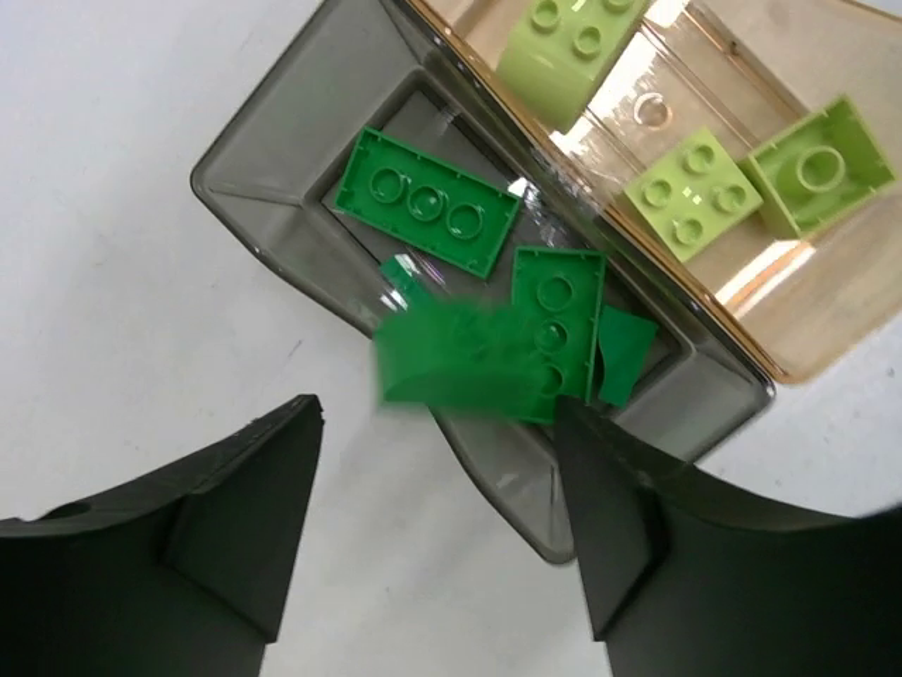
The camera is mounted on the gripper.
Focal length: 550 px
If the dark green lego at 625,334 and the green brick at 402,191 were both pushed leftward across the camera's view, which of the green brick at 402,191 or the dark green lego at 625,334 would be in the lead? the green brick
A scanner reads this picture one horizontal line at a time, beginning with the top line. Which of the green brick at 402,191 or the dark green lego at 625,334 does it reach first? the green brick
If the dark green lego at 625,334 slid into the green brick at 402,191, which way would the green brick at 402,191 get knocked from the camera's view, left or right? left
